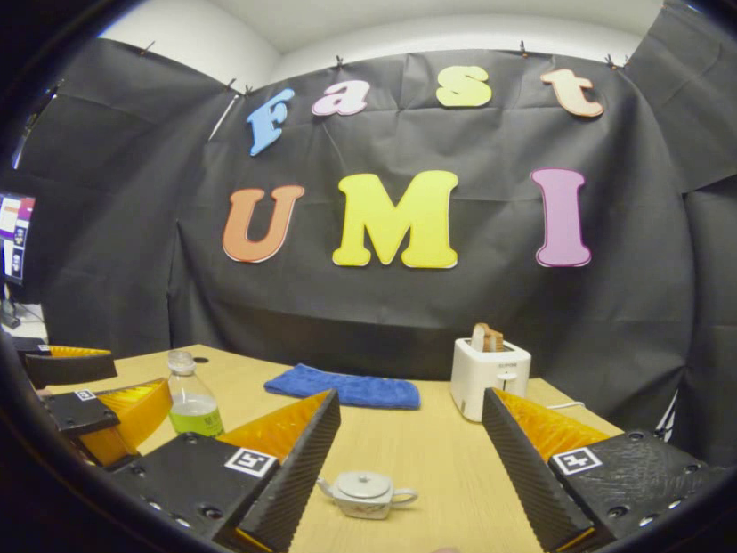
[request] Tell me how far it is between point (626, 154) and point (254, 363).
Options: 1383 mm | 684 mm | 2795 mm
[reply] 1383 mm
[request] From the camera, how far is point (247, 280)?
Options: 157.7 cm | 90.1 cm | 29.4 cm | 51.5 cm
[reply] 90.1 cm
